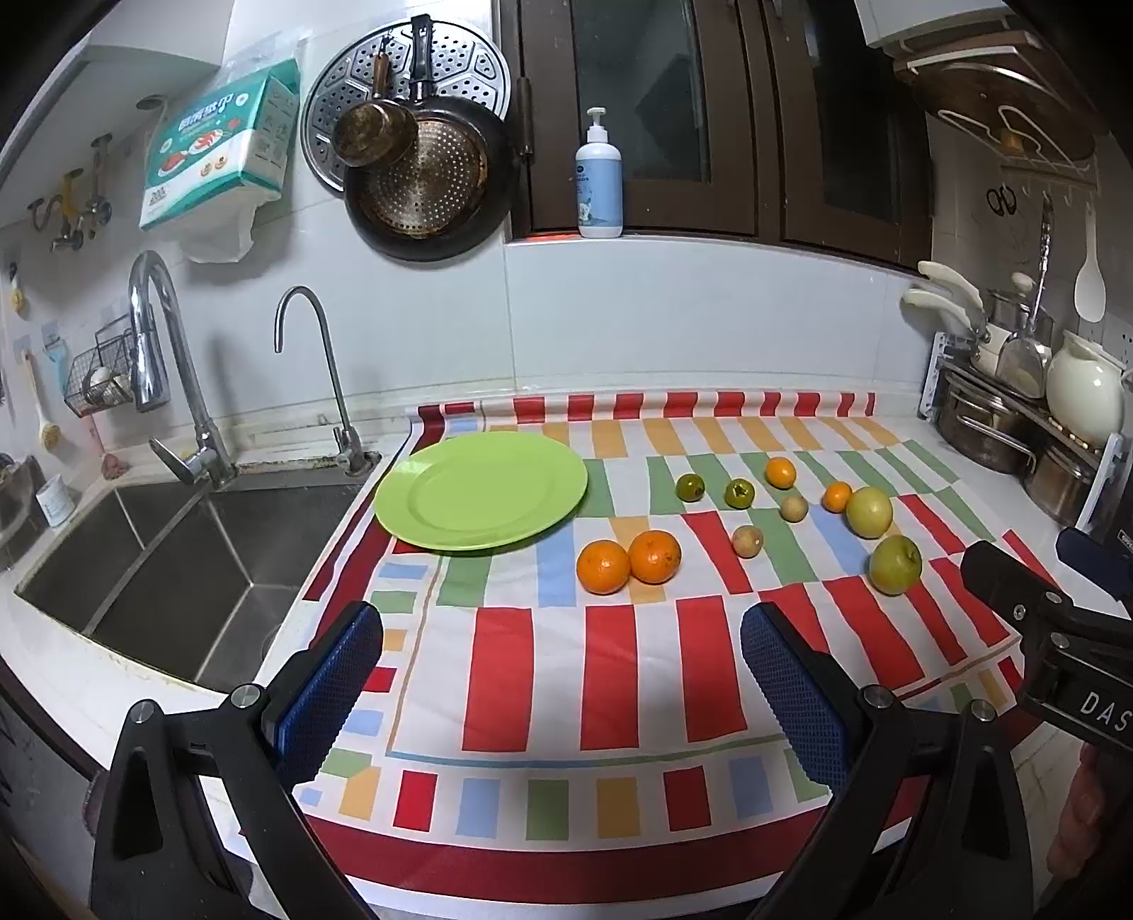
**Could you tell me whether the orange @ (x=603, y=563) would fit into a gap 20 mm wide? Write 1 for yes and 0 for no.**
0

**Let me know the depth of the soap bottle. In millimeters, please.**
Approx. 438 mm.

**Can you measure the pan @ (x=430, y=206) to the orange @ (x=603, y=563) (millimeters)?**
Approx. 444 mm.

**Looking at this photo, what's the depth of the pan @ (x=430, y=206) (millimeters)?**
Approx. 425 mm.

